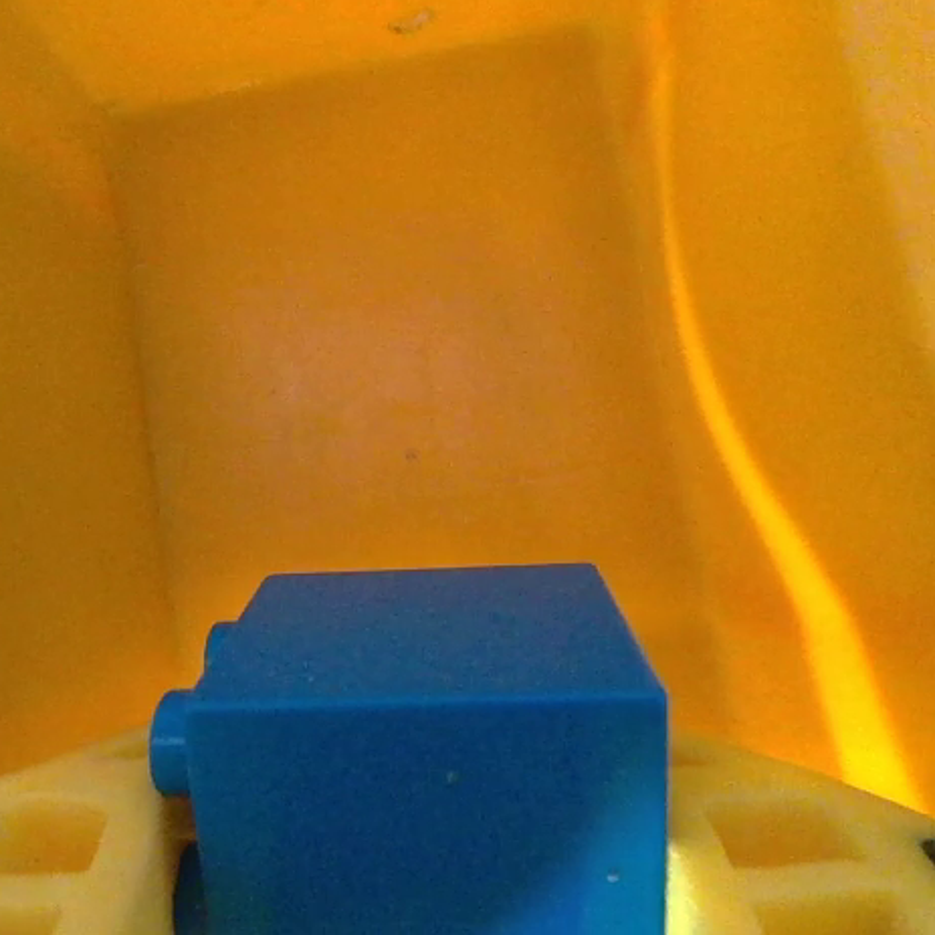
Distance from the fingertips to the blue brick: 0.034 metres.
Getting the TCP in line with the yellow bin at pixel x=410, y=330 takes 0.004 metres right and 0.029 metres up.
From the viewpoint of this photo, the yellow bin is 0.150 metres away.
